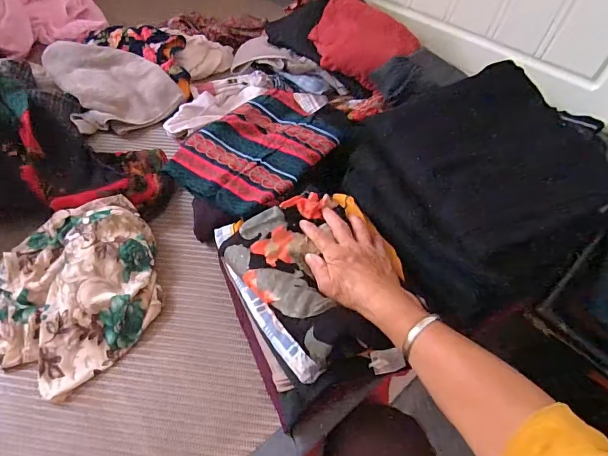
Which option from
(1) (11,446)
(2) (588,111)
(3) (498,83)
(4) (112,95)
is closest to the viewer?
(1) (11,446)

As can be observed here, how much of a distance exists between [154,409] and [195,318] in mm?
125

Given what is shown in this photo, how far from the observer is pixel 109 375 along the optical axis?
1.652 ft

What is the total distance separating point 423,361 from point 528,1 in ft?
2.58

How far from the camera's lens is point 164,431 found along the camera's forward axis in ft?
1.58

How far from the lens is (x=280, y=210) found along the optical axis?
57.0 cm

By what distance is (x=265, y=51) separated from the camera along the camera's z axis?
0.92 metres

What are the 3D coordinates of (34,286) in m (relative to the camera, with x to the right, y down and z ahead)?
(-0.384, 0.082, 0.528)

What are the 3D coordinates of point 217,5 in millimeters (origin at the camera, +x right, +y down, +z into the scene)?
(-333, -847, 1447)

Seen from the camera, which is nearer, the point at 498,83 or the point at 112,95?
the point at 498,83

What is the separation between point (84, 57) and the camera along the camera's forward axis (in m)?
0.84

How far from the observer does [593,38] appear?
802 mm

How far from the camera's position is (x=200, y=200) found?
0.65m

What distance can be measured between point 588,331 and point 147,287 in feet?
2.24

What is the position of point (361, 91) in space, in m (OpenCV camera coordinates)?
(0.119, -0.299, 0.886)

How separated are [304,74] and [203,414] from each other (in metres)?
0.72

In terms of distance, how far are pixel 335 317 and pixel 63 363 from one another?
1.159ft

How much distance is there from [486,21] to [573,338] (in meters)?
0.66

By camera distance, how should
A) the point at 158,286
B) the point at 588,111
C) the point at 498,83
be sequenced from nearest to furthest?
the point at 158,286 < the point at 498,83 < the point at 588,111

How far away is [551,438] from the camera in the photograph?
0.34 meters

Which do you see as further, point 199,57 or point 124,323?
point 199,57

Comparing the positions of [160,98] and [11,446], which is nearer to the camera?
[11,446]

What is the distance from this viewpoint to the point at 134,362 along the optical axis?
20.53 inches
